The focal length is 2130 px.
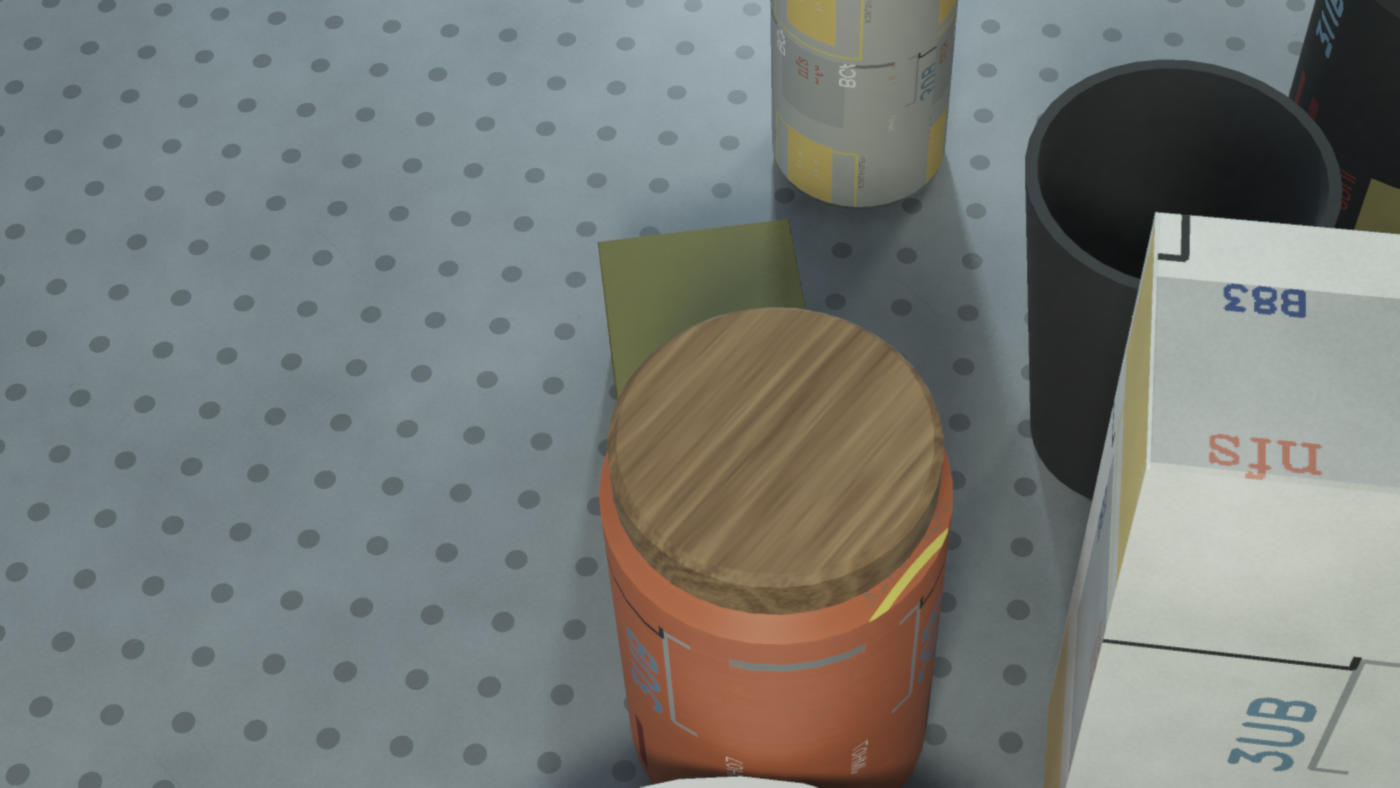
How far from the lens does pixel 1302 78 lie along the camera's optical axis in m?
0.615

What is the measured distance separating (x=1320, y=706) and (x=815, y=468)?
0.358 feet

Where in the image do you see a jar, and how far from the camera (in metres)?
(777,551), 0.424 metres

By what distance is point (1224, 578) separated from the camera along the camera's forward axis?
38.0 centimetres

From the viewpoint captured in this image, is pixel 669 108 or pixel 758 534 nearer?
pixel 758 534

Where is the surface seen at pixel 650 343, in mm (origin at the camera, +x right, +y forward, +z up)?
(-13, 553, 13)

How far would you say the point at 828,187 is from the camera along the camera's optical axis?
633 millimetres

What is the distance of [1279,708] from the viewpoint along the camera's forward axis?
0.416 metres

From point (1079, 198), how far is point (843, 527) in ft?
0.532

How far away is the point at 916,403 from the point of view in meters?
0.443

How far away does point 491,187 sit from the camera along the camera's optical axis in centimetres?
65.3

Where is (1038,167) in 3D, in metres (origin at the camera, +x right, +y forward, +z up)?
(0.082, 0.514, 0.055)

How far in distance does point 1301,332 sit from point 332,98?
0.388 meters

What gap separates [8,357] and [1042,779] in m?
0.320

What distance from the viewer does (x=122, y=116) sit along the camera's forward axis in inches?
26.60

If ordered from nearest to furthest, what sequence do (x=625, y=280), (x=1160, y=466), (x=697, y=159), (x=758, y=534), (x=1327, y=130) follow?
(x=1160, y=466) → (x=758, y=534) → (x=625, y=280) → (x=1327, y=130) → (x=697, y=159)

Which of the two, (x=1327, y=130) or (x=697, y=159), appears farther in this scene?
(x=697, y=159)

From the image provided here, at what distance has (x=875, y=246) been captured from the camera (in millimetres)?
635
